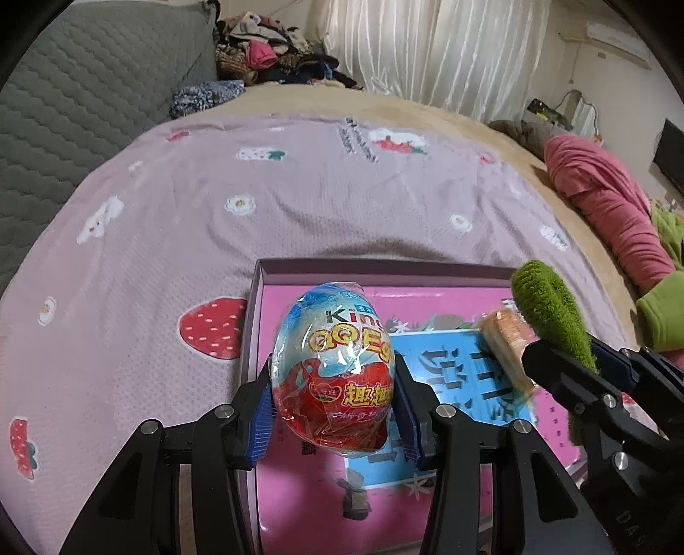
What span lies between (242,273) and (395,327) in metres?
0.141

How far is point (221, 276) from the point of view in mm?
220

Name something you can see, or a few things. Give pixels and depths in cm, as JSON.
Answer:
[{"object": "wrapped toy egg", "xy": [336, 376], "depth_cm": 8.5}, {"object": "pink box", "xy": [257, 342], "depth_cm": 18.3}]

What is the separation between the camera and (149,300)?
0.629 ft

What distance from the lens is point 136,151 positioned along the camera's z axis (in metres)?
0.358

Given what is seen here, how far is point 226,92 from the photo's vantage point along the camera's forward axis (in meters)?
0.715

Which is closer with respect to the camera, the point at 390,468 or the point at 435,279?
the point at 390,468

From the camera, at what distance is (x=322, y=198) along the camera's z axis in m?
0.296

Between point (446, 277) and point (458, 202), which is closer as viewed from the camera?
point (446, 277)

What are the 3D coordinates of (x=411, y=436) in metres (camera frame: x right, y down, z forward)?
(0.024, 0.047, 0.074)

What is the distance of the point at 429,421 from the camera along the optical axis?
0.243 feet

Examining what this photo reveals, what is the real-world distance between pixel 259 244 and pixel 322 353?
183 mm

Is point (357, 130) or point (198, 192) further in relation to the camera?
point (357, 130)

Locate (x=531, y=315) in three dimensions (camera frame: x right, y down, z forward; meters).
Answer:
(0.082, 0.010, 0.090)

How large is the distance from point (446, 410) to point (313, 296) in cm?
6.9

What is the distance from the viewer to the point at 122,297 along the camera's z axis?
0.187m

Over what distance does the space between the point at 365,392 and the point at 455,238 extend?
0.852 ft

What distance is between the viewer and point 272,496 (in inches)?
4.86
